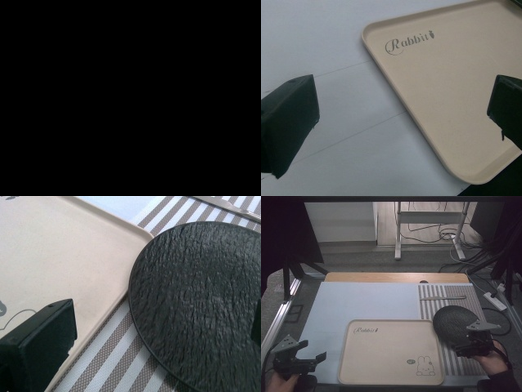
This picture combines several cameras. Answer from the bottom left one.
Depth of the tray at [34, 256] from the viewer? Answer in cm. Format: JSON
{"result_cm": 24.1}

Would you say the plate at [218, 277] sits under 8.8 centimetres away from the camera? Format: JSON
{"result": false}

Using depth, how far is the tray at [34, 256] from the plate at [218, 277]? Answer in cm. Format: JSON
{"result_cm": 23.3}

